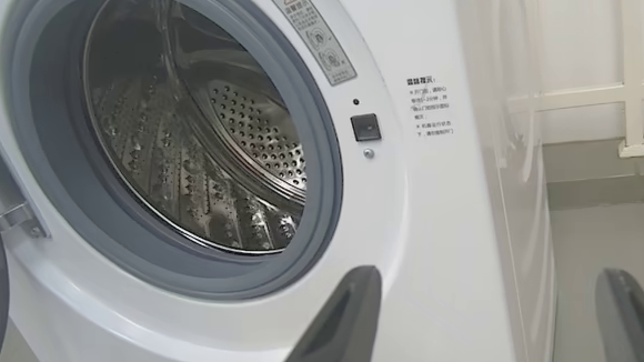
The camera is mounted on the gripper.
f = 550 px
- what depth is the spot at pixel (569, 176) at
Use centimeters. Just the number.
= 103.6
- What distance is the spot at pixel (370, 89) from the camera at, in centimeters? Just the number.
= 43.5
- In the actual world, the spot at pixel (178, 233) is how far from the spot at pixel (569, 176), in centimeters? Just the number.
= 75.0
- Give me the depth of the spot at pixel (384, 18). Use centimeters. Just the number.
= 39.2
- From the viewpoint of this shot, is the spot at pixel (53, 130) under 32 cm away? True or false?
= false
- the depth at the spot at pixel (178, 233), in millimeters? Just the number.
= 655
